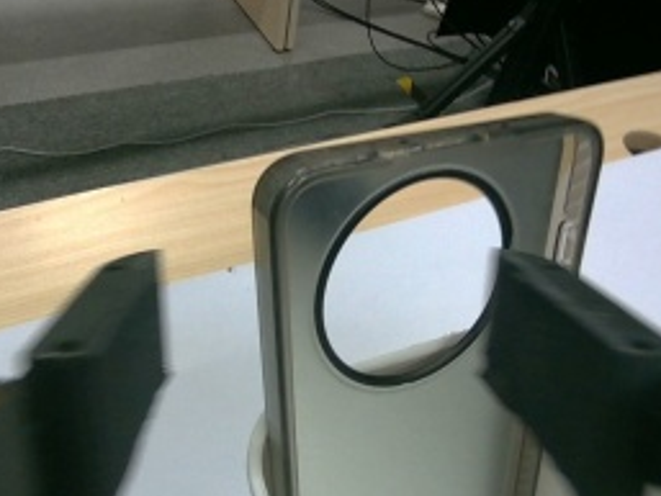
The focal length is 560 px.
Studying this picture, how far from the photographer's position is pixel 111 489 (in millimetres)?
71

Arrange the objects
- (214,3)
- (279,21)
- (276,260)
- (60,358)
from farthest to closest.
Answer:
(214,3) > (279,21) > (276,260) > (60,358)

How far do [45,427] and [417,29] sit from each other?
2001 mm

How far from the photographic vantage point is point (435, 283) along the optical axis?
0.292m

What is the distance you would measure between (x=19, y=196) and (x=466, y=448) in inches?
51.43

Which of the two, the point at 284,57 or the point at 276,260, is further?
the point at 284,57

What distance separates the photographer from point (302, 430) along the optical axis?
0.395 ft

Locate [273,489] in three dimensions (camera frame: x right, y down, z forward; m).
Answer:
(-0.013, 0.055, 0.126)

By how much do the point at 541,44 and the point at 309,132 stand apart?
59.2 centimetres

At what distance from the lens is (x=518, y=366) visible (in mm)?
95

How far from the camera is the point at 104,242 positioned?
311 mm

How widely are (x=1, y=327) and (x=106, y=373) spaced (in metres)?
0.240

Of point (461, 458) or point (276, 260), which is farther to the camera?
point (461, 458)

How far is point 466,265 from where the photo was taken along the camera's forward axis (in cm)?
30.4

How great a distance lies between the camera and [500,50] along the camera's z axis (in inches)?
55.30

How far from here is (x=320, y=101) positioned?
1.557 meters

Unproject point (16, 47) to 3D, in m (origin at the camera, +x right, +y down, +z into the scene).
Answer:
(-0.918, -0.589, 1.556)

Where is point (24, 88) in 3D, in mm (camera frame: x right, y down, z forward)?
(-822, -429, 1431)

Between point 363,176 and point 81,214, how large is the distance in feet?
0.877

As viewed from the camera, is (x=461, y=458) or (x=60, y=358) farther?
(x=461, y=458)

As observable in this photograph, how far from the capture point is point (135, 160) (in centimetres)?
132.5

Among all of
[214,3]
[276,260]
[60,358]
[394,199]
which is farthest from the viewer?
[214,3]

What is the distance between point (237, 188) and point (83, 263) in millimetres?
106
